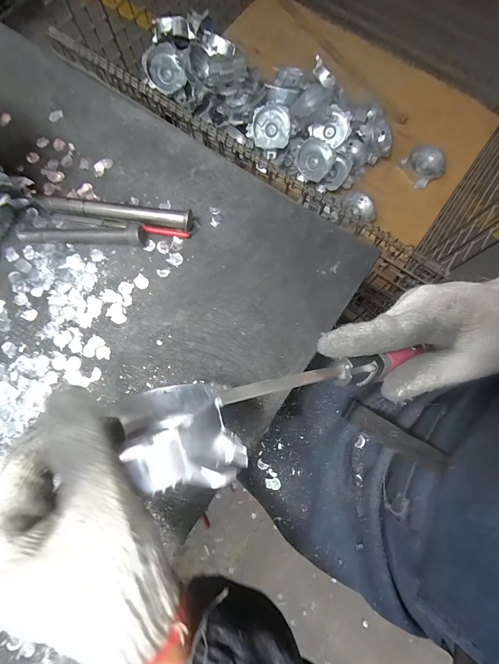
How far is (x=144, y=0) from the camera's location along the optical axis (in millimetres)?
970

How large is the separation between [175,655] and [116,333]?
0.276 metres

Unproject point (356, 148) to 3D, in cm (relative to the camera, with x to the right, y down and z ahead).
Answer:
(38.7, -66.5, 107.5)

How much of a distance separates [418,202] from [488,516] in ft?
3.747

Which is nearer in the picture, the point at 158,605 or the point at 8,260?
the point at 158,605

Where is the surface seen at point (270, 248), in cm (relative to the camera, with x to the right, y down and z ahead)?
(2.5, -10.1, 36.2)

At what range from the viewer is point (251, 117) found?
3.281 feet

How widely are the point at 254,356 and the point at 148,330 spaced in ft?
0.415

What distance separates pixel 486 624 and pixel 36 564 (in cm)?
25.3

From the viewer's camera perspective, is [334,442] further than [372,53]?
No

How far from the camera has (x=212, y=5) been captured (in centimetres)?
120.5

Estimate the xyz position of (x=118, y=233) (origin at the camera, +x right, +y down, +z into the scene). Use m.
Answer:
(-0.154, -0.116, 0.349)

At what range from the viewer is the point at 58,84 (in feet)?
1.347

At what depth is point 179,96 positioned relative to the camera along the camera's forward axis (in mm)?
1021

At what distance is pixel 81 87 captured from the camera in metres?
0.406

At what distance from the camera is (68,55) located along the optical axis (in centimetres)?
85.7

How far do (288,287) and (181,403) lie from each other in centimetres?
17.8

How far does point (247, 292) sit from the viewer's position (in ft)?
1.158

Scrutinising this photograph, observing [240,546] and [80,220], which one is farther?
[240,546]

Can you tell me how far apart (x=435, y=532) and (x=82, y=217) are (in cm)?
48.6

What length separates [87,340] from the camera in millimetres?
341

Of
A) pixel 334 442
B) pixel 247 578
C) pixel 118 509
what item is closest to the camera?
pixel 118 509

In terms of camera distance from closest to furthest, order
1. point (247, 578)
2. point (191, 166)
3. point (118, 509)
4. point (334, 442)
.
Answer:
point (118, 509) → point (334, 442) → point (191, 166) → point (247, 578)
